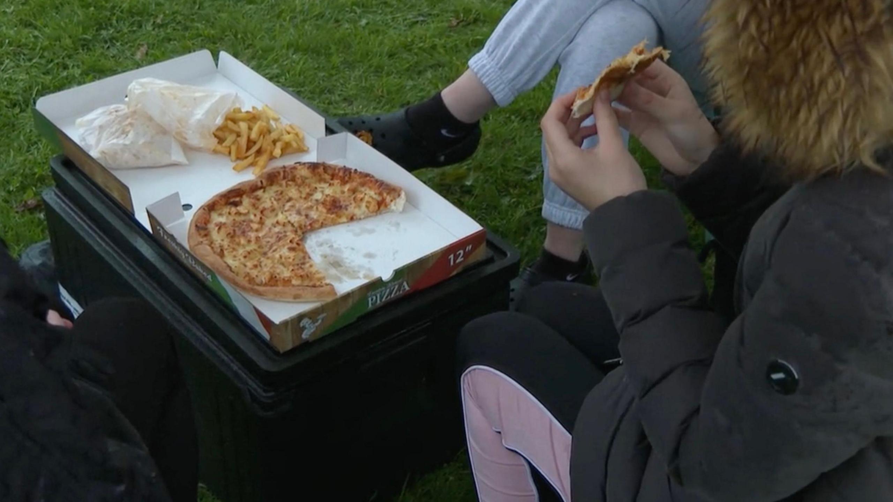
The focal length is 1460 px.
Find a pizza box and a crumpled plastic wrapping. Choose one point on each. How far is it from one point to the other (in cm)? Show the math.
Pizza box: at (335, 250), depth ≈ 188.4 cm
Crumpled plastic wrapping: at (155, 125), depth ≈ 200.4 cm
Offset in the image plane ≈ 30.8 cm
Depth offset = 200.4 - 188.4 = 12.0 cm
Total distance = √(offset in the image plane² + depth offset²) = √(30.8² + 12.0²) = 33.1 cm
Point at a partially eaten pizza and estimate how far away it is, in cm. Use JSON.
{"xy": [281, 225], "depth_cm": 191.1}
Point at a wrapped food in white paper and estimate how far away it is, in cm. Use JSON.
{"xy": [183, 109], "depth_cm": 204.3}
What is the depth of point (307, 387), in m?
1.76
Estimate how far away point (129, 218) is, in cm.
191.4
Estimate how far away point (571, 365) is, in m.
1.64
